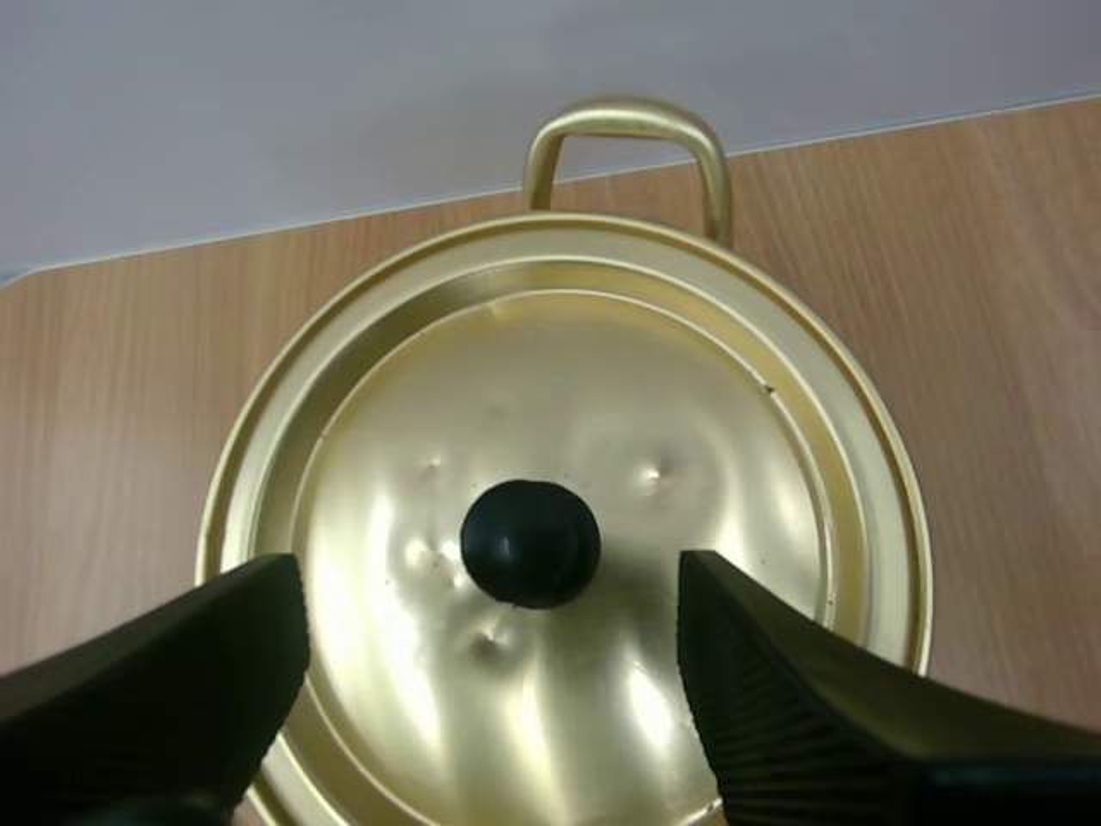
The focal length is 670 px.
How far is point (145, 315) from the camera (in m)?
0.28
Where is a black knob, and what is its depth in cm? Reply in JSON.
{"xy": [532, 542], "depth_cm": 13.1}
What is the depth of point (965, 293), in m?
0.22
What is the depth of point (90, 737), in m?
0.07
